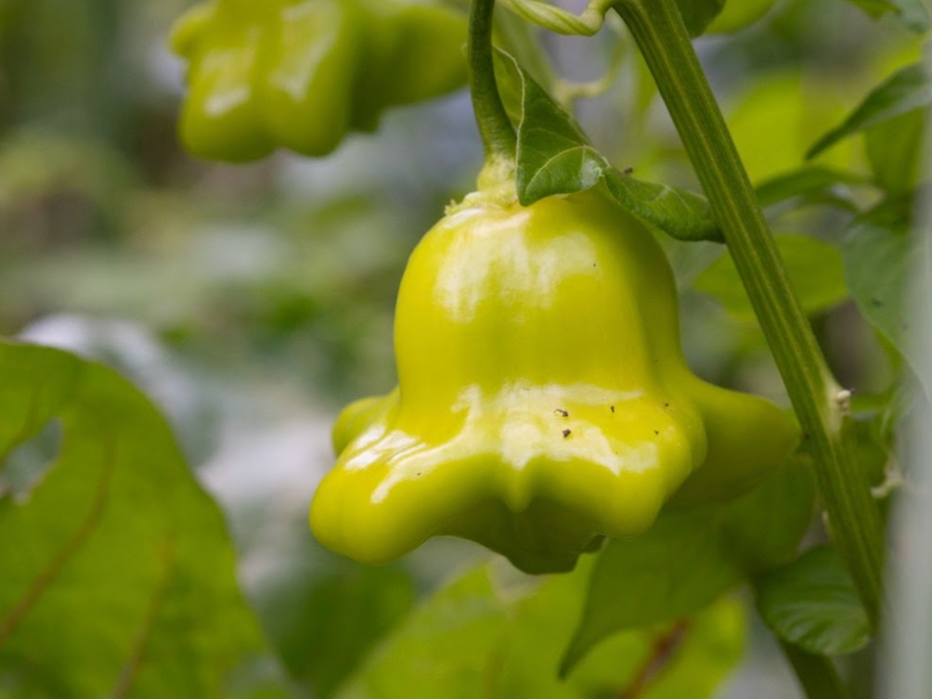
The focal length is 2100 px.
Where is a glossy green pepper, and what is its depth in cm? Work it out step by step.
Location: (537, 394)
Endpoints: (315, 497), (679, 345)
Span in the image = √((679 - 315)² + (497 - 345)²) = 394 px
Physical span ≈ 4.8 cm
Distance from the camera = focal length · physical span / span in the image = 2100 · 4.8 / 394 = 25.6 cm
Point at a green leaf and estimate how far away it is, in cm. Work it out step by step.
Location: (692, 559)
Endpoints: (561, 664), (813, 488)
Span in the image = √((813 - 561)² + (664 - 488)²) = 307 px
Physical span ≈ 4.3 cm
Distance from the camera = focal length · physical span / span in the image = 2100 · 4.3 / 307 = 29.4 cm
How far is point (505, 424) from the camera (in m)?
0.26
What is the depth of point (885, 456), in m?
0.28
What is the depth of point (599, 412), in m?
0.25
